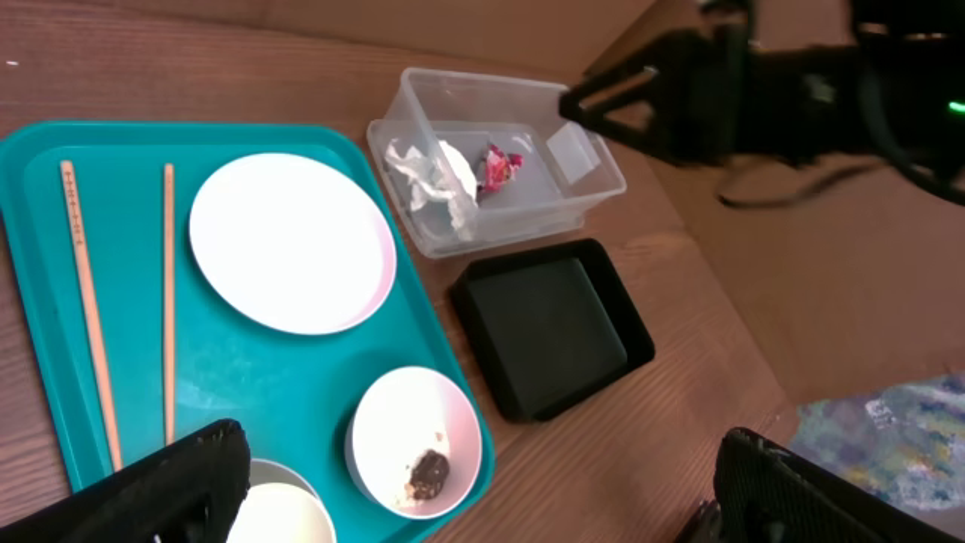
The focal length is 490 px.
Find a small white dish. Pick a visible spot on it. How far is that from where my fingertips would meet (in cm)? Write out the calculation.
Where the fingertips would meet: pixel (478, 446), depth ≈ 9.5 cm
Small white dish: pixel (293, 243), depth ≈ 45.8 cm
Ahead = object depth − fingertip depth = 45.8 − 9.5 = 36.3 cm
Right of the fingertips ≈ -17.7 cm
Down from the fingertips ≈ -6.1 cm
Distance = √(ahead² + right² + down²) = √(36.3² + (-17.7)² + (-6.1)²) = 40.8 cm
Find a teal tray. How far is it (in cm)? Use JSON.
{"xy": [282, 382], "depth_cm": 40.3}
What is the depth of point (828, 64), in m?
0.242
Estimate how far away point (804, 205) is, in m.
0.862
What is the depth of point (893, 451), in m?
0.891
